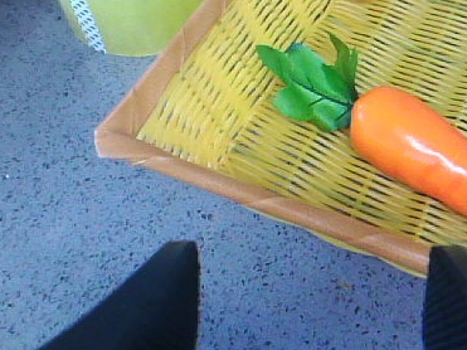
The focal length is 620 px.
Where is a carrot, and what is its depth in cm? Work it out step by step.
Position in the image: (402, 136)
Endpoints: (411, 185), (454, 125)
Size in the image = sqrt((454 - 411)^2 + (185 - 125)^2) = 74 px
Physical size: about 3.8 cm
Distance = focal length * physical size / size in the image = 620 * 3.8 / 74 = 31.8 cm
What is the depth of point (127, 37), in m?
0.388
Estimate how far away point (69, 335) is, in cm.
8.0
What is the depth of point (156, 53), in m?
0.404
